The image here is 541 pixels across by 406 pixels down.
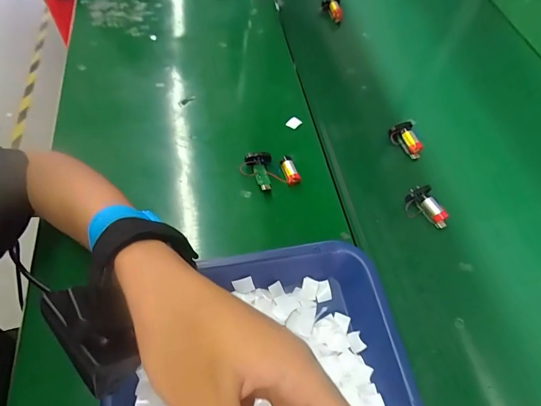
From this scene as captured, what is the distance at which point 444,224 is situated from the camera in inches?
15.45

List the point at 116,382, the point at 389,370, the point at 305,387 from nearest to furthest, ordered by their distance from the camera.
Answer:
the point at 305,387
the point at 116,382
the point at 389,370

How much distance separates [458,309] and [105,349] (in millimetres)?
333

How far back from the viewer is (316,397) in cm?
15.0

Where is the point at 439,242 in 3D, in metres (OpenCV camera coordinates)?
(0.193, 0.045, 0.386)

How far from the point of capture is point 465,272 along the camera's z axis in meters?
0.371

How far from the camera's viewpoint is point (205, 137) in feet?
1.465

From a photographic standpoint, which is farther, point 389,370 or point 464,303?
point 464,303

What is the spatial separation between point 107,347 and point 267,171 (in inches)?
10.81

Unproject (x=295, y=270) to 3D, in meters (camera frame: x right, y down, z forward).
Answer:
(0.025, 0.068, 0.342)

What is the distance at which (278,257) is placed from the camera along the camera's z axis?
33.8 centimetres

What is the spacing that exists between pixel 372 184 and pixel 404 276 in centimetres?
12.5

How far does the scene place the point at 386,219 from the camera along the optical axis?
15.78 inches

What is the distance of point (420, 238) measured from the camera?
0.389 m

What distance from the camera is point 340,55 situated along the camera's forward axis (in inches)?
22.03

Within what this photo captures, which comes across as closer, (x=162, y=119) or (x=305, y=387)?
(x=305, y=387)

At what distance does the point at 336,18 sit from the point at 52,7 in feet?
3.188

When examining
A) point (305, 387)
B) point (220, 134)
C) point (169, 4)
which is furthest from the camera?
point (169, 4)

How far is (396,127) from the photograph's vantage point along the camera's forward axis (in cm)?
45.8

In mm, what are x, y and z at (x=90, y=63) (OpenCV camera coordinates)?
(-263, -203, 493)

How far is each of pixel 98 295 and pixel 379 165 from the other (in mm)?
370

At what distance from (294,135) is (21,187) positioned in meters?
0.312

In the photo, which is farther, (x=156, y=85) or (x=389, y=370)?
(x=156, y=85)
